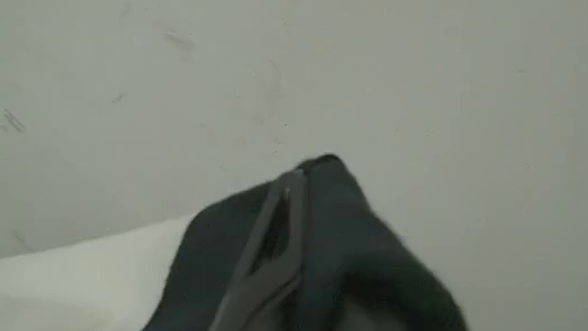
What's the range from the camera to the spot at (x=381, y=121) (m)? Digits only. 0.277
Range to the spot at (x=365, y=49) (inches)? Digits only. 10.6
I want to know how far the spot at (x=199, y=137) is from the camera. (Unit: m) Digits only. 0.298
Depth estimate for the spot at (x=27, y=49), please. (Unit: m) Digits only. 0.304
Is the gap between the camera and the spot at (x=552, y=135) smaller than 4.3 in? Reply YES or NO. NO
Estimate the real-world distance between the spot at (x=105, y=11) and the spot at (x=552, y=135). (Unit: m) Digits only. 0.232
